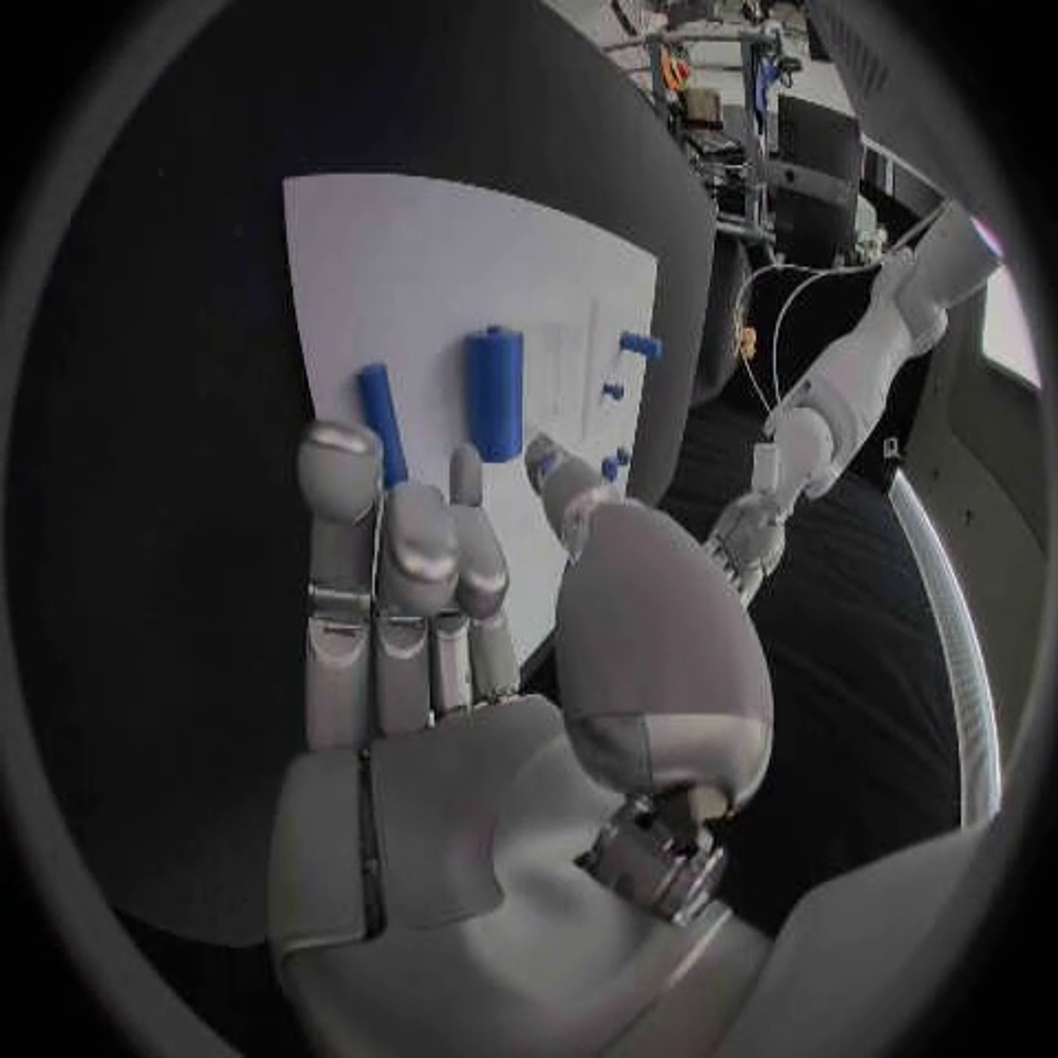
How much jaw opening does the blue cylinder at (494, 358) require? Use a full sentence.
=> The true width of the blue cylinder at (494, 358) is 2.9 centimeters.
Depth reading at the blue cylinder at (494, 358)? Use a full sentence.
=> The blue cylinder at (494, 358) is at a depth of 14.2 centimeters.
